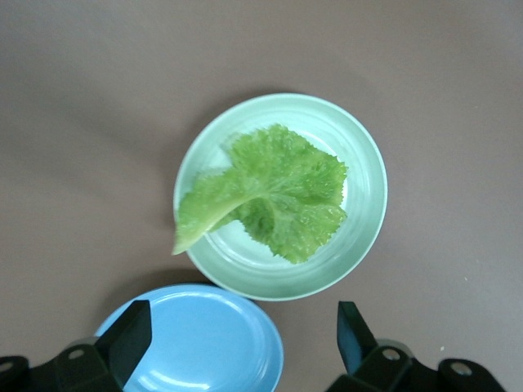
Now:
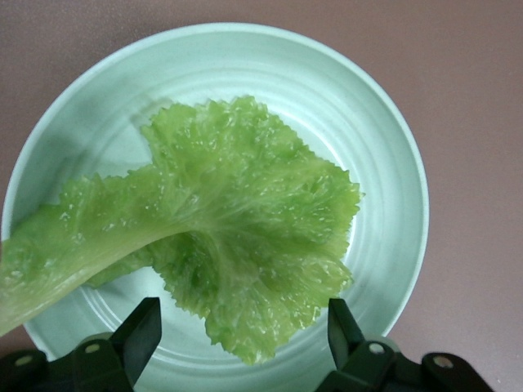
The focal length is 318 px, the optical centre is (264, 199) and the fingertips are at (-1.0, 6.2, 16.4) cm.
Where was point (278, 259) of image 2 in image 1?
[303, 208]
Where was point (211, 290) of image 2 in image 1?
[269, 229]
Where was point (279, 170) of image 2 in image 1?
[298, 160]
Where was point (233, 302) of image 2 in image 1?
[282, 231]
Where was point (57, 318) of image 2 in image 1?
[197, 248]
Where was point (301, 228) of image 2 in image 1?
[315, 190]
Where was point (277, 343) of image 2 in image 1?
[308, 254]
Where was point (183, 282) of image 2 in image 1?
[254, 226]
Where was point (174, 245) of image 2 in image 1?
[248, 206]
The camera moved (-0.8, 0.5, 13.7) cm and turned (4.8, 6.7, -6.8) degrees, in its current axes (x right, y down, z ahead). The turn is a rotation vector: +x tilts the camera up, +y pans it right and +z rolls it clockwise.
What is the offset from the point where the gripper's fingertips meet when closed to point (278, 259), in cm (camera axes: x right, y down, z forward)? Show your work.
Same point in image 1: (303, 208)
Lens distortion: small
Without the rotation = (303, 208) rotated by (-4.8, -6.7, 6.8) degrees = (263, 237)
Shift in y = 237 - 259 = -22 px
Pixels from centre = 237 - 199 = 38 px
Depth = (focal length · move down - pixels from centre · move ahead) / shift = (318 · 0.5 - 38 · 13.7) / (-22) = (159 - 520.6) / (-22) = -361.6 / (-22) = 16.4 cm
Right of the camera = (x - centre x) · depth / focal length = (278 - 264) · 16.4 / 318 = 0.7 cm
Down from the camera = (y - centre y) · depth / focal length = (259 - 199) · 16.4 / 318 = 3.1 cm
Offset = (right, down, depth) - fingertips = (0.7, 3.1, 16.4) - (-1.0, 6.2, 16.4) = (1.7, -3.1, 0.0) cm
Is that point where the fingertips would close? no
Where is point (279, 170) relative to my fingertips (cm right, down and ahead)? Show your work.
Same point in image 1: (298, 160)
Lens distortion: small
Without the rotation = (298, 160) rotated by (-4.8, -6.7, 6.8) degrees = (263, 189)
Shift in y = 189 - 170 = 19 px
Pixels from centre = 189 - 199 = -10 px
Depth = (focal length · move down - pixels from centre · move ahead) / shift = (318 · 0.5 - (-10) · 13.7) / 19 = (159 - (-137)) / 19 = 296 / 19 = 15.6 cm
Right of the camera = (x - centre x) · depth / focal length = (279 - 264) · 15.6 / 318 = 0.7 cm
Down from the camera = (y - centre y) · depth / focal length = (170 - 199) · 15.6 / 318 = -1.4 cm
Offset = (right, down, depth) - fingertips = (0.7, -1.4, 15.6) - (-1.0, 6.2, 16.4) = (1.7, -7.6, -0.8) cm
Is that point where the fingertips would close? no
